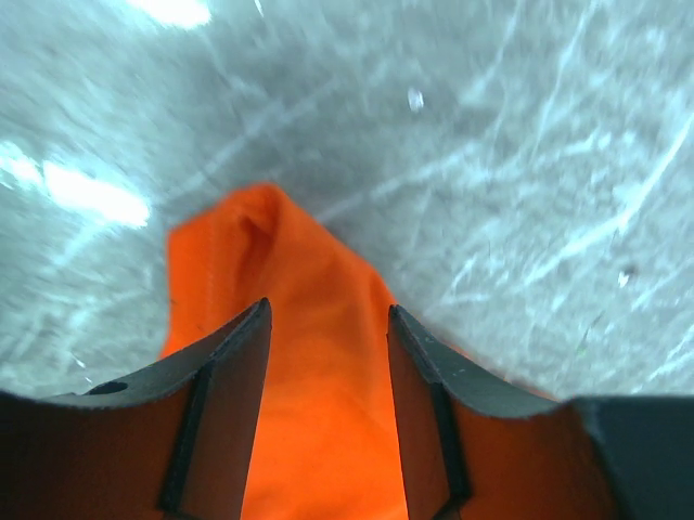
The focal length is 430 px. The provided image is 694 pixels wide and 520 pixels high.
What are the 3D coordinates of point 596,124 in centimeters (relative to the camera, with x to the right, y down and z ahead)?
(12.1, -6.7, 20.2)

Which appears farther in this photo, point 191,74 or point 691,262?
point 691,262

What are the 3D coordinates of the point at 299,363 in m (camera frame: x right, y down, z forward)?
(-0.022, 0.048, 0.200)

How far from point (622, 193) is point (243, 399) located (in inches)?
8.73

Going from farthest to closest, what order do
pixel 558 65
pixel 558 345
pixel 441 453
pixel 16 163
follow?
pixel 558 345, pixel 558 65, pixel 16 163, pixel 441 453

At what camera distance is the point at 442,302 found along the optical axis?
221 mm

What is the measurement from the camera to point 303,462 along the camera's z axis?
22.9cm

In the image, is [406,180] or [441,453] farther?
[406,180]

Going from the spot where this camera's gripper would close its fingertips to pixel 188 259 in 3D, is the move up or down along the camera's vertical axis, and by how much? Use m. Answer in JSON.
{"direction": "up", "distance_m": 0.019}

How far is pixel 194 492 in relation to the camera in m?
0.077

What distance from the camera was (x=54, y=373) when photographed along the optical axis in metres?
0.179

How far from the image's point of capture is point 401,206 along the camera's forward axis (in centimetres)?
19.2

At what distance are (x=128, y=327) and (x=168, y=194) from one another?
6.2 cm

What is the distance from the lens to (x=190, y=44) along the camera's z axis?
0.144m

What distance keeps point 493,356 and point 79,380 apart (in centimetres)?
21.4

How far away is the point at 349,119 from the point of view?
0.556 feet

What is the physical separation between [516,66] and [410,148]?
0.188 feet

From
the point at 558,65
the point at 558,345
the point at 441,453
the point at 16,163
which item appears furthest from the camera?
the point at 558,345

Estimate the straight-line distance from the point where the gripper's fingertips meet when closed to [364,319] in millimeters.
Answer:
50

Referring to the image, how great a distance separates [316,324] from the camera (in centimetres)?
19.3

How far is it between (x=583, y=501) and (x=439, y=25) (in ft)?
0.566

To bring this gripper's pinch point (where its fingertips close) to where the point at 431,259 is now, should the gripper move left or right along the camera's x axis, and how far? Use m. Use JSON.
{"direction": "right", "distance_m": 0.048}

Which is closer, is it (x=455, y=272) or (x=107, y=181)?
(x=107, y=181)

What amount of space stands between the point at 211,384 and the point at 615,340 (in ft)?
0.917

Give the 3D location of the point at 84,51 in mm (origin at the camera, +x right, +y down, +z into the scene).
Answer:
(-85, -69, 137)

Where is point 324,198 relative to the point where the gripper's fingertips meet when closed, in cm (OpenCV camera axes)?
(-0.3, -4.5, 3.1)

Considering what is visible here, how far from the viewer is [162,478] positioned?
64 millimetres
